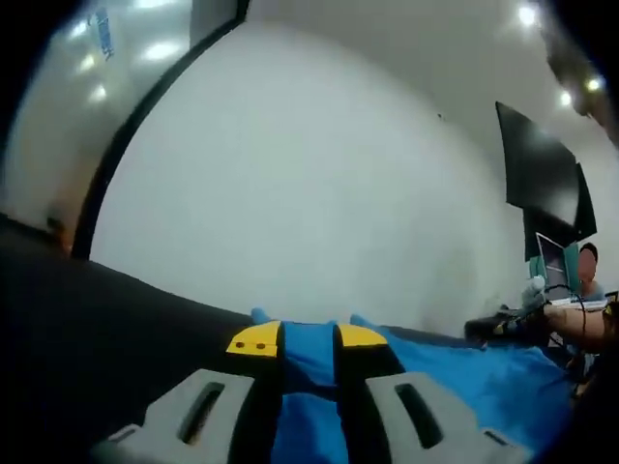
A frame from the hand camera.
[INFO] camera depth of the spot at pixel (162,251): 48.8cm
[INFO] the wall at pixel (309,193) / the spot at pixel (183,173) distance: 44.0cm
[INFO] camera range to the wall at pixel (309,193): 70.1cm
[INFO] 3D dist the spot at pixel (217,270) to the spot at pixel (162,251): 18.8cm
[INFO] the spot at pixel (372,143) / the spot at pixel (458,298) distance: 102.5cm
